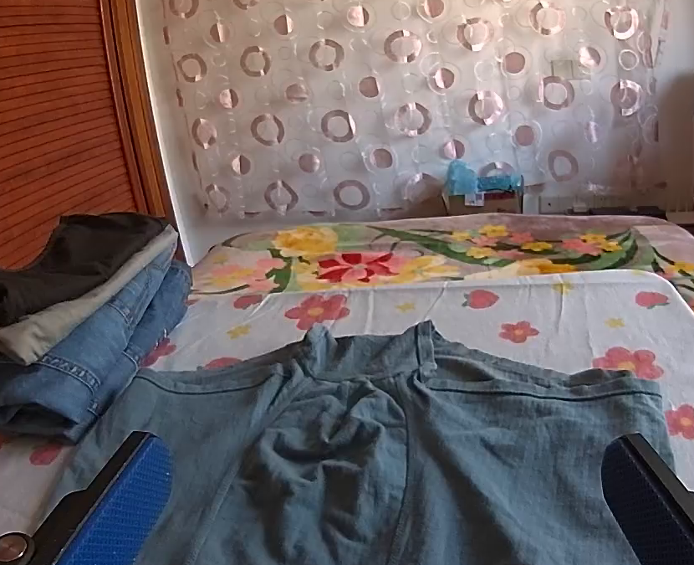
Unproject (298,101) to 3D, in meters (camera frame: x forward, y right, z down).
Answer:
(2.074, -0.206, -0.745)

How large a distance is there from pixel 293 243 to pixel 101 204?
1.797ft

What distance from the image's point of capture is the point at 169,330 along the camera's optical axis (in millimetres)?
516

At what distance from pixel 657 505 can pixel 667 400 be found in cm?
27.6

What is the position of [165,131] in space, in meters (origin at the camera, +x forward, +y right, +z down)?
(2.244, -0.839, -0.690)

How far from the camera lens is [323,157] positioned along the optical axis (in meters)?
2.147

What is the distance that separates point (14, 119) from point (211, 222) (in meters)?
1.454

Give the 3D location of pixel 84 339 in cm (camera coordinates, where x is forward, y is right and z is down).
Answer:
(39.3, -21.8, 4.5)

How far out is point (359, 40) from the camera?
192.7 centimetres

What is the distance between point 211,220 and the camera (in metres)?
2.369

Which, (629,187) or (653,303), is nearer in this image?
(653,303)

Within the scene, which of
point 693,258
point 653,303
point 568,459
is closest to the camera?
point 568,459

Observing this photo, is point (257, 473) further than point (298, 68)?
No

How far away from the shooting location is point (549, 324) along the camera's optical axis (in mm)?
422

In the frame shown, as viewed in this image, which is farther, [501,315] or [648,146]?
[648,146]

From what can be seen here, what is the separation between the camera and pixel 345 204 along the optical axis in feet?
7.242

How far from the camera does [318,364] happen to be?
1.342ft

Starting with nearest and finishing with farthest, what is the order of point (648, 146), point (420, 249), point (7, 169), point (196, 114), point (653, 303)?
point (653, 303) < point (7, 169) < point (420, 249) < point (648, 146) < point (196, 114)

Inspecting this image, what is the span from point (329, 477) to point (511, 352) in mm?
183

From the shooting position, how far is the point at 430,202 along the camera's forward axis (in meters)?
2.132

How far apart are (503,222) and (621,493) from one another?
1.429 meters

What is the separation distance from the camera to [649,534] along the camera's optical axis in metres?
0.079

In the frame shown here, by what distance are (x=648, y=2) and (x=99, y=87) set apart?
6.391ft
